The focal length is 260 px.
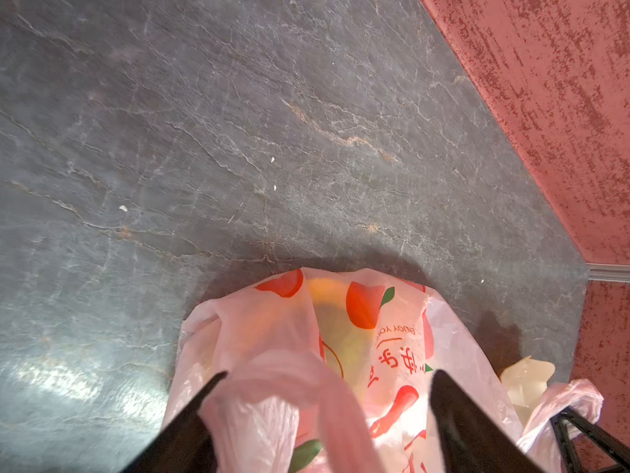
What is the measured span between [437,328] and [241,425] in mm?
280

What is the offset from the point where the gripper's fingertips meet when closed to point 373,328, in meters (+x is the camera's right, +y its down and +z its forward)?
(0.051, 0.031, 0.155)

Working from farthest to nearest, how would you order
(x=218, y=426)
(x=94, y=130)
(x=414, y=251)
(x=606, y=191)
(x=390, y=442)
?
(x=606, y=191)
(x=414, y=251)
(x=94, y=130)
(x=390, y=442)
(x=218, y=426)

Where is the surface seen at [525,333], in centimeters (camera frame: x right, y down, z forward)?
(44.7, 19.2, 54.0)

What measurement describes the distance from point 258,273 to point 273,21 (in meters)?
0.27

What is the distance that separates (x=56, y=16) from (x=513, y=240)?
27.99 inches

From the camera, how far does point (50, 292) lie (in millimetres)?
216

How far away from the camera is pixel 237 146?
0.926ft

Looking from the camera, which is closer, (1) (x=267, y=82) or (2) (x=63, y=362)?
(2) (x=63, y=362)

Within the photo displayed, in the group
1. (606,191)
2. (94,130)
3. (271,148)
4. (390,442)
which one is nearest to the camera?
(390,442)

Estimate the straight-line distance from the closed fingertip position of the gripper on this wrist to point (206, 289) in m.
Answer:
0.20

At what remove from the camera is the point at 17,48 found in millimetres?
212

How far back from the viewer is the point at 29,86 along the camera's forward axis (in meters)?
0.21

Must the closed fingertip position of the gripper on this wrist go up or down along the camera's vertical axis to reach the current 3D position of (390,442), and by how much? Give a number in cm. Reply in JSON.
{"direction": "down", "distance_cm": 9.6}

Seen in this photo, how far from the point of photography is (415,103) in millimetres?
406

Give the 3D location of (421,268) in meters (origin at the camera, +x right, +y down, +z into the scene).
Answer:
(0.164, 0.046, 0.402)

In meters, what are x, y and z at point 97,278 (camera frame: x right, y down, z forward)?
(-0.177, 0.032, 0.229)

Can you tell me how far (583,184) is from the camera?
552 mm

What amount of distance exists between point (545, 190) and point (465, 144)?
31.6 cm

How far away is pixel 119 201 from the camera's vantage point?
0.24 metres

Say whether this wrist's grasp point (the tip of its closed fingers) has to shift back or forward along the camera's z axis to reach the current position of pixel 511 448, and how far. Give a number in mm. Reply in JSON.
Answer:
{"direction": "back", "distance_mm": 34}

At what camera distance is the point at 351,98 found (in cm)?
35.0

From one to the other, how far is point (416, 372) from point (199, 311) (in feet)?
0.62

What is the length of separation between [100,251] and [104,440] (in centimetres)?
14.4

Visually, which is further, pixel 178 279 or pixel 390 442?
pixel 178 279

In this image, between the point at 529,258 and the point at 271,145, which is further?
the point at 529,258

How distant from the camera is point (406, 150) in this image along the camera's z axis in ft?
1.29
